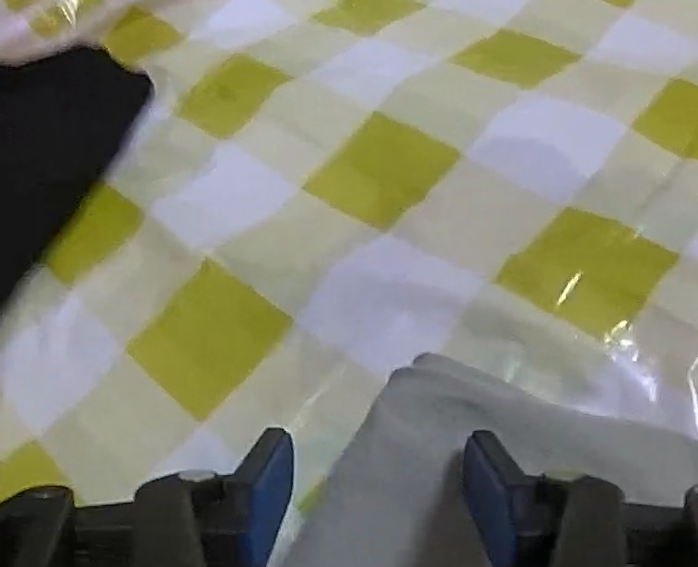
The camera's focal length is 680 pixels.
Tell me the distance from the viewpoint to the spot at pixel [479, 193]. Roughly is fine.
about 12 inches
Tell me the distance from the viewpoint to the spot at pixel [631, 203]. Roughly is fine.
about 11 inches
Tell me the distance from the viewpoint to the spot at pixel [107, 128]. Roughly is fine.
about 15 inches
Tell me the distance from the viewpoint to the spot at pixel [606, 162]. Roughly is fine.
about 12 inches
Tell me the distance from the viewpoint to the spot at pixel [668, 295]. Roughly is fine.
about 10 inches
